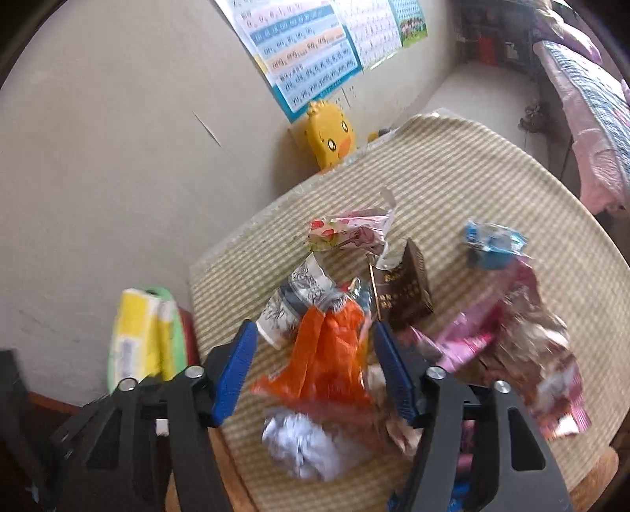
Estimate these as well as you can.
what's the real distance point <199, 430> to point <295, 438> 132 mm
what's the real distance point <369, 108> to point <339, 141> 315 mm
what's the real distance point <461, 236> to point <270, 448> 271 mm
Depth of point <295, 438> from the viewer? 149 mm
When you look at this picture and think about how far things are from the camera, which would you say is nearer, point <461, 236> or point <339, 141>? point <461, 236>
how far away is point <369, 108> from the camera in this shot 762 mm
